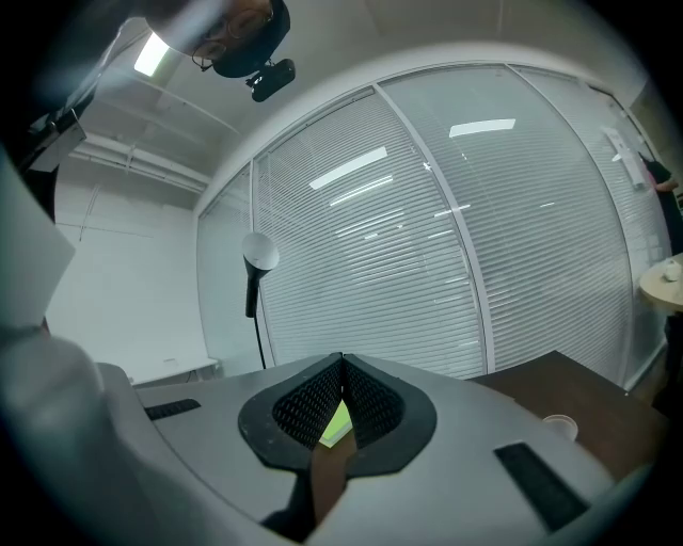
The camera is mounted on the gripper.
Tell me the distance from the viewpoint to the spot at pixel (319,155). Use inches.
32.0 in.

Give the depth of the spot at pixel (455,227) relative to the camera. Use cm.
53.3 cm.

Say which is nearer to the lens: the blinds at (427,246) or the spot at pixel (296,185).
The blinds at (427,246).

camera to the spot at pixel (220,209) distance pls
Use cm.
123.4 cm.

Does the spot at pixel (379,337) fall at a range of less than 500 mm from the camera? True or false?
False.

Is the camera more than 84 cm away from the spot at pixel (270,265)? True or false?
False.

